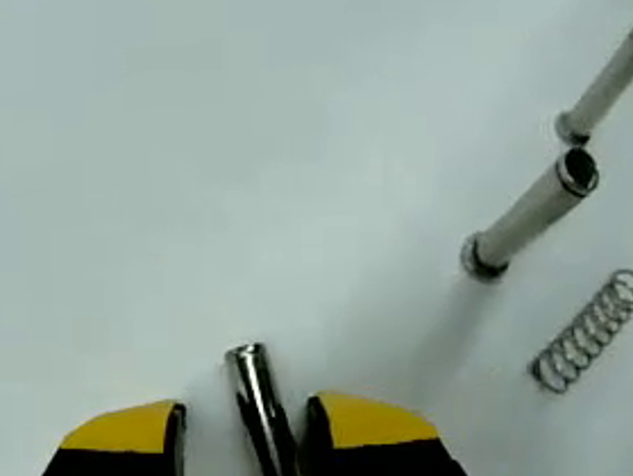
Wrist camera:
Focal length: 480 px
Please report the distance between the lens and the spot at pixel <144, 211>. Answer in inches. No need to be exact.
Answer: About 6in.
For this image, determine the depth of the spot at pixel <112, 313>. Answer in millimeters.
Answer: About 132mm.
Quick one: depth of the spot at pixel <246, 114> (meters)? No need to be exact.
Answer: About 0.16m.
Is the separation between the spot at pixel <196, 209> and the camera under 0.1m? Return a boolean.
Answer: False
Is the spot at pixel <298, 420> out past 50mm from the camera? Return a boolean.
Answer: True
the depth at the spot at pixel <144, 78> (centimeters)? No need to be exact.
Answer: About 16cm.
